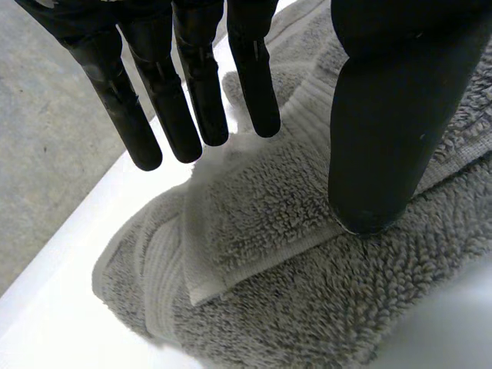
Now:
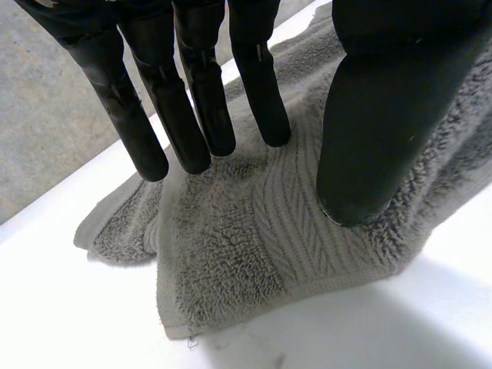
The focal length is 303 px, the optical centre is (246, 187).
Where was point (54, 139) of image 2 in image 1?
[6, 222]
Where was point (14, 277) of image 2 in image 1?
out of view
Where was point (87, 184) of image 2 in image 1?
[59, 265]
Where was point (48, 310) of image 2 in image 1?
out of view
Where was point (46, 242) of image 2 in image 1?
[28, 354]
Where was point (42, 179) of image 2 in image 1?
[3, 271]
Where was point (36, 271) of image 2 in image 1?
out of view
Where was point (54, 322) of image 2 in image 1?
out of view
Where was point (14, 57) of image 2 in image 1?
out of view
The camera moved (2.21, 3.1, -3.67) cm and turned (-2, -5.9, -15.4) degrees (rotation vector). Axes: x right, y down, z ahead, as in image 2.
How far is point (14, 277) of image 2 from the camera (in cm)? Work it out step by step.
Same point in image 1: out of view, so can't triangulate
Depth: about 33.9 cm
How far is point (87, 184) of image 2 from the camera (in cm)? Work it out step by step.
Same point in image 1: (59, 265)
Lens distortion: small
With the camera's turn undone = (59, 265) rotated by (2, 5.9, 15.4) degrees = (89, 205)
Disparity in y = 205 - 184 = 21 px
Pixels from centre = 205 - 187 = 18 px
Depth = (focal length * move down - pixels from centre * move ahead) / disparity = (303 * 3.1 - 18 * (-3.67)) / 21 = (939.3 - (-66.06)) / 21 = 1005.36 / 21 = 47.9 cm
